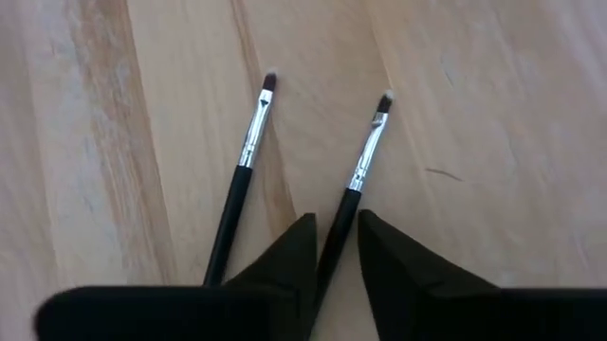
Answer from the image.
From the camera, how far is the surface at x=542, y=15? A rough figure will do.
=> 89 millimeters.
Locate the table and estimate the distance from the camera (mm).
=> x=204, y=170, 94 millimeters
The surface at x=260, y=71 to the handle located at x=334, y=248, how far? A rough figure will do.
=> Close to 59 millimeters.
